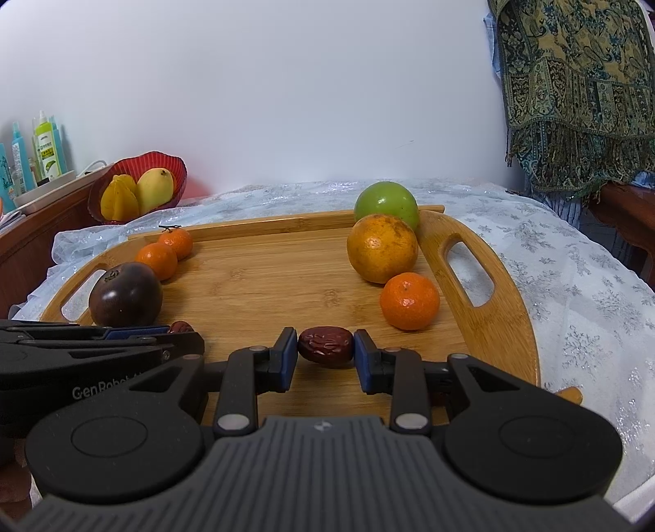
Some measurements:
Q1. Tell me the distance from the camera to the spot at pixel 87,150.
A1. It's 59.3cm away.

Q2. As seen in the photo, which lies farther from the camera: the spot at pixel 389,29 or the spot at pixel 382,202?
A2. the spot at pixel 389,29

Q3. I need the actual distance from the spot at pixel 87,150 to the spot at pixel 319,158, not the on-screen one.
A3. I get 62.7cm.

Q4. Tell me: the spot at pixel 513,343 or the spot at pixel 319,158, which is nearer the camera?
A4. The spot at pixel 513,343 is nearer the lens.

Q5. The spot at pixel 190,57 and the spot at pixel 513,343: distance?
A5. It's about 72.5cm.

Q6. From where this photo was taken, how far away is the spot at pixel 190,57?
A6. Looks like 50.6cm.

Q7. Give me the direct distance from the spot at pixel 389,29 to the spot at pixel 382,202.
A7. Estimated: 48.9cm.

